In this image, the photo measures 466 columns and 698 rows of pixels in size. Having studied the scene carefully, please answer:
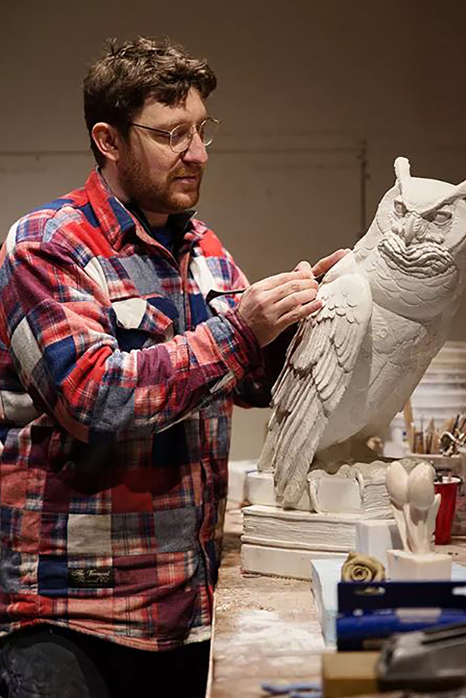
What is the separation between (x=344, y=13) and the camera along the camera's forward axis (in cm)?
330

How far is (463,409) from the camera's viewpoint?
2913 mm

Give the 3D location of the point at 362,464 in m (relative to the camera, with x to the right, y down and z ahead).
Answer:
(0.28, 0.25, 2.12)

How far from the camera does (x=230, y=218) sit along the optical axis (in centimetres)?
367

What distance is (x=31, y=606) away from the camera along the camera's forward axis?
6.63 feet

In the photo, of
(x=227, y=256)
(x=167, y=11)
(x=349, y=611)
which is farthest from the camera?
(x=167, y=11)

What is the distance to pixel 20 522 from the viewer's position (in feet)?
6.77

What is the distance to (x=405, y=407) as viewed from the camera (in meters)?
2.79

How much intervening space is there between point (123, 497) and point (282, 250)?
6.11 feet

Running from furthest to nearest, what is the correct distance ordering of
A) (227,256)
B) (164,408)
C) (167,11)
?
(167,11)
(227,256)
(164,408)

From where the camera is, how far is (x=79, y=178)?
3.36 metres

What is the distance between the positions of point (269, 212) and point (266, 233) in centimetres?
8

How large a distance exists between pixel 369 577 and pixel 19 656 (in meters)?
0.84

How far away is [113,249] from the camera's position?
2112 mm

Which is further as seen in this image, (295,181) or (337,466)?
(295,181)

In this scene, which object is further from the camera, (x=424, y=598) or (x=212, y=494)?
(x=212, y=494)

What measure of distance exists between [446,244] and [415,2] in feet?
5.21

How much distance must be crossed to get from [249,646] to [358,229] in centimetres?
227

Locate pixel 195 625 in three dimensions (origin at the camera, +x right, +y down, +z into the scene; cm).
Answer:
(-8, 60, 213)

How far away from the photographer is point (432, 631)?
122 centimetres

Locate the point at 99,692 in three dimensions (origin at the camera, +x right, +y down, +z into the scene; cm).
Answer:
(-27, 70, 200)

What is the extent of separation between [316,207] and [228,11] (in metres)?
0.78

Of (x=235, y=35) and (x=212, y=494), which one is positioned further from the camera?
(x=235, y=35)
